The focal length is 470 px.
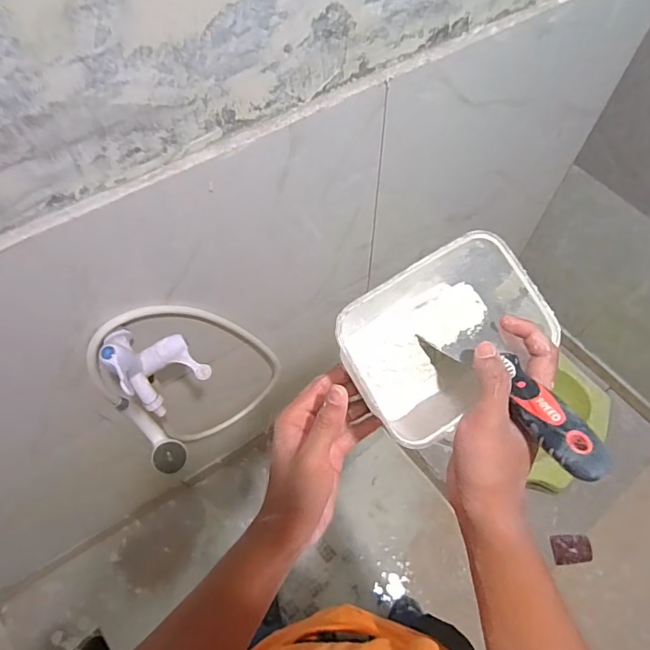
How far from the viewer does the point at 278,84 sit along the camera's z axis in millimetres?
550

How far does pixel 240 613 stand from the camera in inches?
14.23

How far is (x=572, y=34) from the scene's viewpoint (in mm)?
763

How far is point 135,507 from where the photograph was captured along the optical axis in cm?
133.1

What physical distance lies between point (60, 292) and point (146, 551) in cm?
104.8

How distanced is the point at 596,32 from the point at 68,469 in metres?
1.295

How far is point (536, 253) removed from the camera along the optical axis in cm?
135.0

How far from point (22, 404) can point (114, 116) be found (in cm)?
48.6

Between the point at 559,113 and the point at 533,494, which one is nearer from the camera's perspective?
the point at 559,113

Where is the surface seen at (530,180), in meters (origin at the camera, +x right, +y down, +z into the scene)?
(0.469, -0.331, 1.083)

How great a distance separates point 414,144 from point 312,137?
0.691ft

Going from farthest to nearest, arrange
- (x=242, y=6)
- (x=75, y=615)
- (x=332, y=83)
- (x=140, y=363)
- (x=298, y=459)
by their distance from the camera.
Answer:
(x=75, y=615), (x=140, y=363), (x=332, y=83), (x=242, y=6), (x=298, y=459)

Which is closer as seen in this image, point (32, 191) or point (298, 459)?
point (298, 459)

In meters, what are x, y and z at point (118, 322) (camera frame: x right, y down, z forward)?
(-0.297, -0.003, 0.685)

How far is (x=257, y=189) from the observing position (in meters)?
0.646

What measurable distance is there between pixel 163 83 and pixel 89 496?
1.041 metres

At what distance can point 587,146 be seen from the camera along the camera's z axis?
1080 millimetres

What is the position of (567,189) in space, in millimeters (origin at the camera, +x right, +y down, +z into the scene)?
(608, -340, 1190)

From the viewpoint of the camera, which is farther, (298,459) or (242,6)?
(242,6)

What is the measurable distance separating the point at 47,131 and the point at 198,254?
0.251 m

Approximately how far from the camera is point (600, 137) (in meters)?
1.041

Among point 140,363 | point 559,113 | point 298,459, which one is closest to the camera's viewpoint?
point 298,459

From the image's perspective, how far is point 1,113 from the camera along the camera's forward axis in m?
0.423
